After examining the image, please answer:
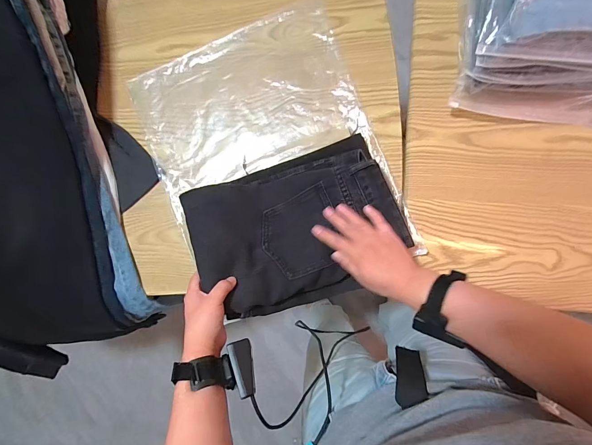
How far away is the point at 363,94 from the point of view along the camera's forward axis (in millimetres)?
553

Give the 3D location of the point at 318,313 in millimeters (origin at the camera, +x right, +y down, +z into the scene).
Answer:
(87, 349, 1189)

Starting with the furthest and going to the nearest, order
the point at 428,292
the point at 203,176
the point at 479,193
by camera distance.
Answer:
the point at 203,176 → the point at 479,193 → the point at 428,292

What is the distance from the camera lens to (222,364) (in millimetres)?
400

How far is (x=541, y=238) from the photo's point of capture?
49.1cm

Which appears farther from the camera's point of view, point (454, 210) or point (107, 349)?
point (107, 349)

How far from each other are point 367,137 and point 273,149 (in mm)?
169

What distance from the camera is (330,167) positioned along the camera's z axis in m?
0.515

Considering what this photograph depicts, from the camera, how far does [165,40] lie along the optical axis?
0.619 metres

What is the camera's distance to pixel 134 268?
59.5cm

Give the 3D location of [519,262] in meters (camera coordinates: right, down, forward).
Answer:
(0.365, 0.065, 0.496)

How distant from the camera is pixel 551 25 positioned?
1.192 ft

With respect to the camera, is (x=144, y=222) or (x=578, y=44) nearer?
(x=578, y=44)

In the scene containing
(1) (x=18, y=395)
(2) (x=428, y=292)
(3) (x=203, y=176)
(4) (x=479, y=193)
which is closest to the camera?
(2) (x=428, y=292)

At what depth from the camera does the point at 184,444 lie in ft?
1.066

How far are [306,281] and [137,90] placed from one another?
0.489m

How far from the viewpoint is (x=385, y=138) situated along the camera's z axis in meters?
0.542

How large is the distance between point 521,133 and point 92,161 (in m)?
0.739

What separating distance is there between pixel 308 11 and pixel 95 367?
1.655 metres

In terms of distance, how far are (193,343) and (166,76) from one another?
0.493 m

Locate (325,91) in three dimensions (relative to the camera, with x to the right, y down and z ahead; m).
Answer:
(0.052, -0.232, 0.558)

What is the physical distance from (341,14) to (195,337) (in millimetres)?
588

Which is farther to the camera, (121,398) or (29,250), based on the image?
(121,398)
